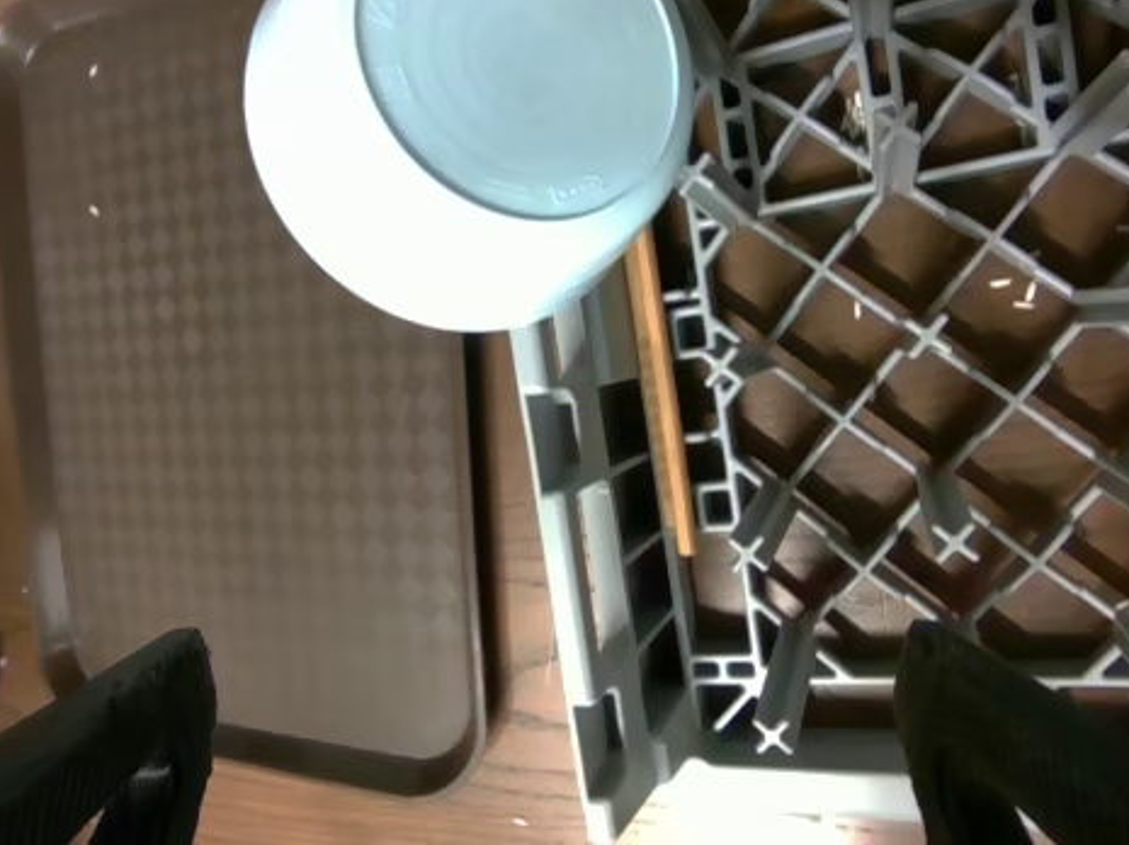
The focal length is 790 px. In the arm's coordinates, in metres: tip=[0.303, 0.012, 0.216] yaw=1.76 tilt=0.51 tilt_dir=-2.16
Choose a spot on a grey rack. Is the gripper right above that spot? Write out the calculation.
Grey rack: at (678, 698)
Going straight down, the gripper lands at: (776, 454)
Gap right in the picture ≈ -0.031 m
Gap up in the picture ≈ -0.093 m
Picture right, in the arm's axes = (cos(yaw), sin(yaw)) = (cos(1.76), sin(1.76)) = (-0.188, 0.982)
Picture up, in the arm's axes = (-sin(yaw), cos(yaw)) = (-0.982, -0.188)
Move = gap right × picture right + gap up × picture up = -0.031 × (-0.188, 0.982) + (-0.093) × (-0.982, -0.188) = (0.097, -0.013) m
Goal = tip + move = (0.303, 0.012) + (0.097, -0.013) = (0.400, -0.001) m
Length of the move = √(0.097² + (-0.013)²) = 0.098 m
Lined up (within 0.02 m)? 0.098 ≥ 0.02, so no
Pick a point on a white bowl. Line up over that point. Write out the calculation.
White bowl: at (469, 95)
Going straight down, the gripper lands at: (776, 454)
Gap right in the picture ≈ -0.052 m
Gap up in the picture ≈ 0.097 m
Picture right, in the arm's axes = (cos(yaw), sin(yaw)) = (cos(1.76), sin(1.76)) = (-0.188, 0.982)
Picture up, in the arm's axes = (-sin(yaw), cos(yaw)) = (-0.982, -0.188)
Move = gap right × picture right + gap up × picture up = -0.052 × (-0.188, 0.982) + 0.097 × (-0.982, -0.188) = (-0.085, -0.069) m
Goal = tip + move = (0.303, 0.012) + (-0.085, -0.069) = (0.218, -0.057) m
Length of the move = √((-0.085)² + (-0.069)²) = 0.109 m
Lined up before moving (within 0.02 m)? 0.109 ≥ 0.02, so no
